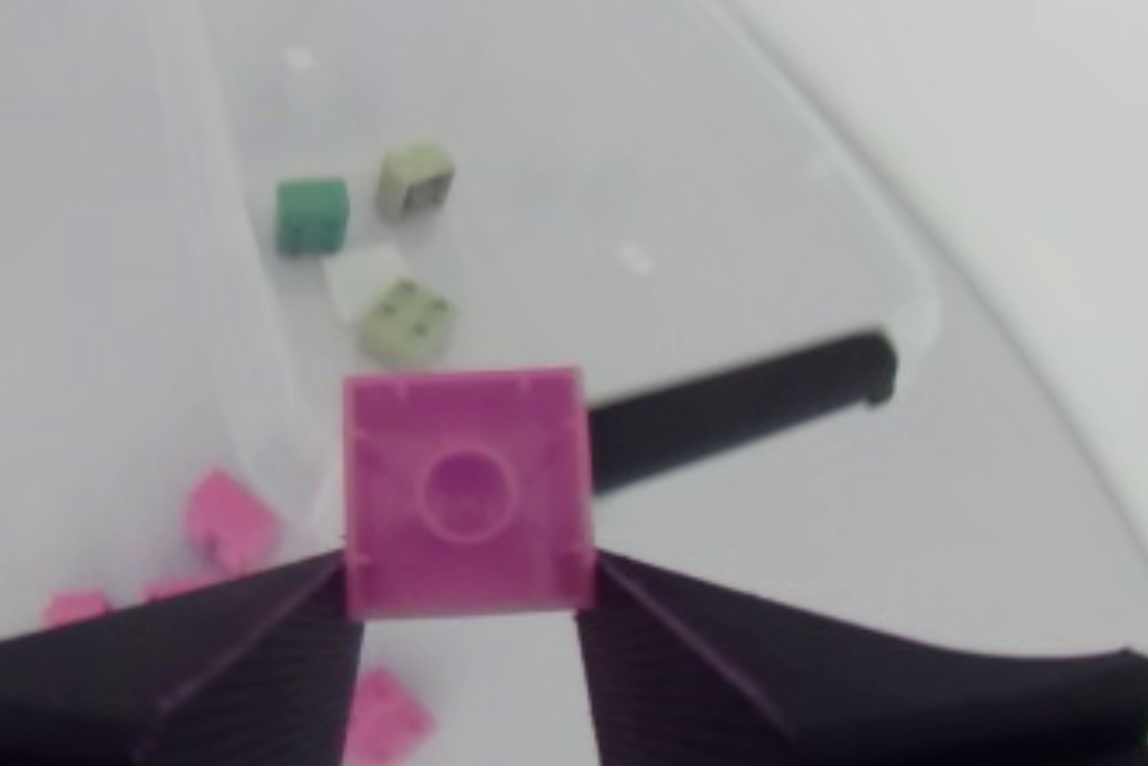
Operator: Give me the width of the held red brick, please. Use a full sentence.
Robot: The held red brick has a width of 30mm.
